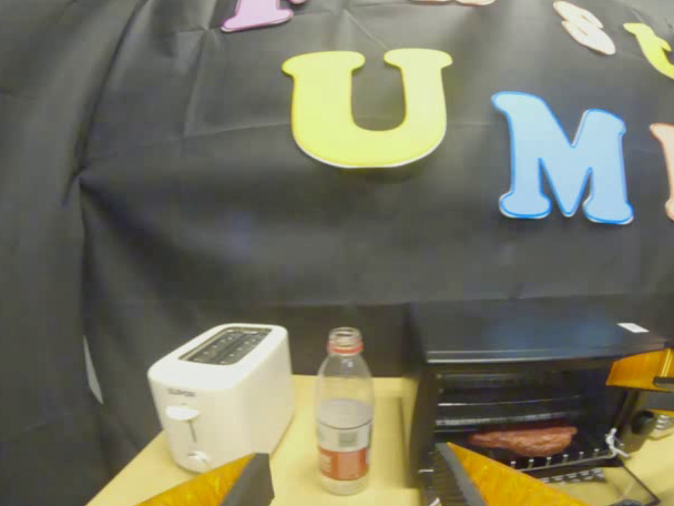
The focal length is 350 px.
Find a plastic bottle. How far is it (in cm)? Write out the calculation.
Pixel: (346, 381)
Endpoints: (315, 411), (373, 411)
Span in the image = 373 - 315 = 58 px
True span ~ 6.0 cm
Distance = focal length * true span / span in the image = 350 * 6.0 / 58 = 36.2 cm
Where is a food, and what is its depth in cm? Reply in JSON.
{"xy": [539, 442], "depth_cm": 33.4}
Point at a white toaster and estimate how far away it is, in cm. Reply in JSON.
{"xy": [223, 386], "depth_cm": 35.5}
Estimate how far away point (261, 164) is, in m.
0.650
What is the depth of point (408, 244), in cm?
67.3
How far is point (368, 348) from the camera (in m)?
0.719
